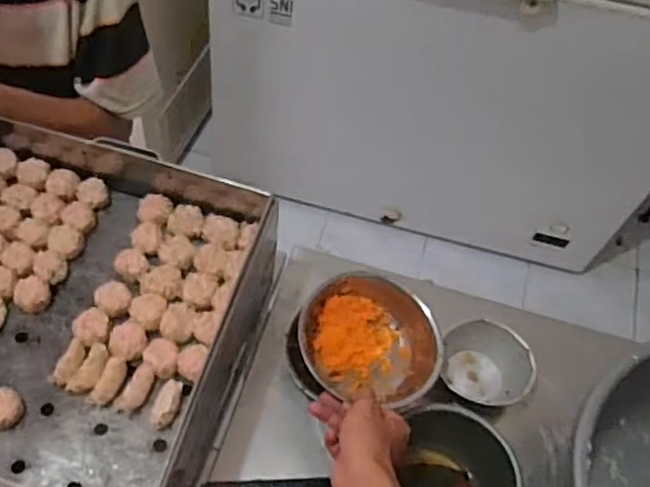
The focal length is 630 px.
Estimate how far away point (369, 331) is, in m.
0.684
